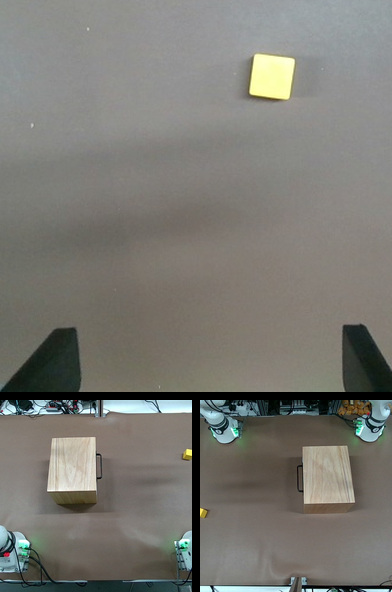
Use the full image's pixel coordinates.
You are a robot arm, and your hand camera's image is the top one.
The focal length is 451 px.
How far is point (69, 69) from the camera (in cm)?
60.0
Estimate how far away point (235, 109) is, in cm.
60.7
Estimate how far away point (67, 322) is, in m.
0.69
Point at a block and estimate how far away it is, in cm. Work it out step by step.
Location: (272, 78)
Endpoints: (269, 98), (274, 54)
Apparent span = √((274 - 269)² + (98 - 54)²) = 44 px
Real span ≈ 5.4 cm
Distance = focal length × real span / apparent span = 451 × 5.4 / 44 = 55.4 cm
